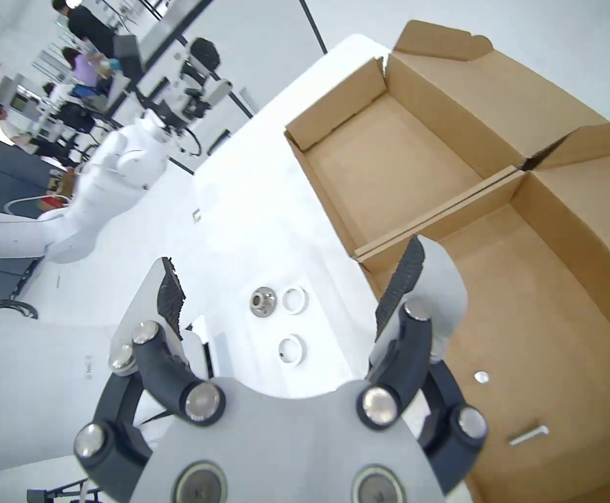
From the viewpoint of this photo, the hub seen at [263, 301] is 41.2 cm away.
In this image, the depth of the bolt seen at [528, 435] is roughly 22.4 cm.
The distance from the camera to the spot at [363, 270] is 30.4 cm.
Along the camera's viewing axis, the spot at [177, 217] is 194.2 cm out.
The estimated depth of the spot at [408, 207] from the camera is 36.3 cm.
